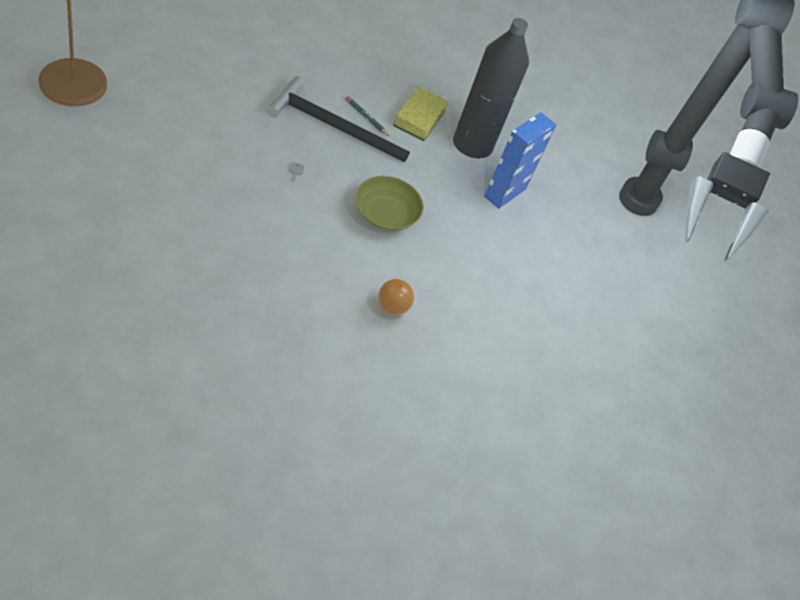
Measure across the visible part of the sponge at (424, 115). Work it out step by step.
Real span ~ 7.7 cm
Edges: (405, 102), (435, 123)
Span in the image = sqrt((435 - 405)**2 + (123 - 102)**2) = 37 px
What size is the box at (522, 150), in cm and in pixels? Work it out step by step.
Real span ~ 20.3 cm
Edges: (497, 206), (541, 112)
Span in the image = sqrt((541 - 497)**2 + (206 - 112)**2) = 104 px
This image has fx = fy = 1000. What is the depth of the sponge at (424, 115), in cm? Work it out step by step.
Depth = focal length * real span / span in the image = 1000 * 7.7 / 37 = 208.1 cm
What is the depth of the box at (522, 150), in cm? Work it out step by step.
Depth = focal length * real span / span in the image = 1000 * 20.3 / 104 = 195.2 cm
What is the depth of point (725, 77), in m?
1.75
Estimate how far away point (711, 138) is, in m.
2.26
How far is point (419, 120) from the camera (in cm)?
203.4
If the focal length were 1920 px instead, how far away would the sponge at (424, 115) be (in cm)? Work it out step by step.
Depth = focal length * real span / span in the image = 1920 * 7.7 / 37 = 399.6 cm
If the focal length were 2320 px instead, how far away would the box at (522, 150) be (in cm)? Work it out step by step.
Depth = focal length * real span / span in the image = 2320 * 20.3 / 104 = 452.8 cm
